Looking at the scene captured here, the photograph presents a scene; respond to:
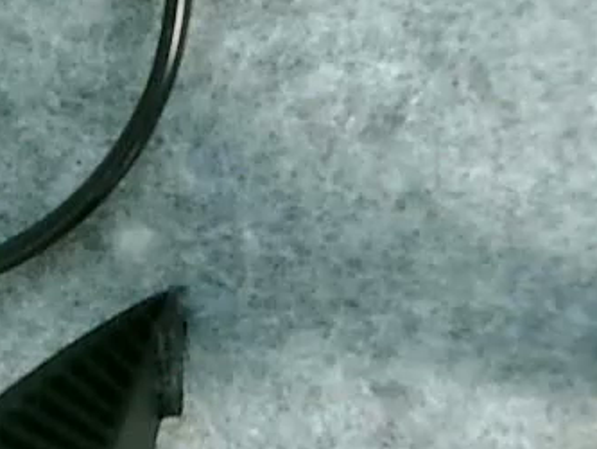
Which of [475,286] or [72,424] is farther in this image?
[475,286]

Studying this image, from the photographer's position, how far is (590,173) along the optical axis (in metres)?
0.129

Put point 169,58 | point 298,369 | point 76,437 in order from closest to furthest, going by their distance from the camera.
point 76,437
point 169,58
point 298,369

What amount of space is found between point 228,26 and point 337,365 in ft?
0.192

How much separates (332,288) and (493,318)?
1.03 inches

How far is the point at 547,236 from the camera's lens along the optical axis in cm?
13.2

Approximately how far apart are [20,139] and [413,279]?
0.222 feet

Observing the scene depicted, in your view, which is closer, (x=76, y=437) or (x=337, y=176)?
(x=76, y=437)

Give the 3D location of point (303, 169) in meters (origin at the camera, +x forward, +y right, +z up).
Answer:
(0.129, 0.001, 0.009)

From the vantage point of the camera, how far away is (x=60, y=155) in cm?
12.9

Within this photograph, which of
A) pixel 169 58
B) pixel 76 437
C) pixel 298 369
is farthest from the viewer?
pixel 298 369

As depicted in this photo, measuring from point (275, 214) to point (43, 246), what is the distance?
0.037m

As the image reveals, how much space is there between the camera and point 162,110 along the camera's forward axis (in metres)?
0.120

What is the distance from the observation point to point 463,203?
130mm

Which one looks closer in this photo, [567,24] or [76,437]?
[76,437]

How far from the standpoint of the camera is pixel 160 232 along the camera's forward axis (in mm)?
132

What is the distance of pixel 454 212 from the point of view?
131mm

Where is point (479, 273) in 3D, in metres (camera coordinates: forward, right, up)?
(0.133, 0.029, -0.008)

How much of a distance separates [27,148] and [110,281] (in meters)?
0.026

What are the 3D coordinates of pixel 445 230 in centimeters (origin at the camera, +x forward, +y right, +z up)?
(13.1, 2.3, -0.1)

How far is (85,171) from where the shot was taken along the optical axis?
0.424 feet

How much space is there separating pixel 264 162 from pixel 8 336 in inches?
2.14

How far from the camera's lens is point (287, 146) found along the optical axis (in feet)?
0.420
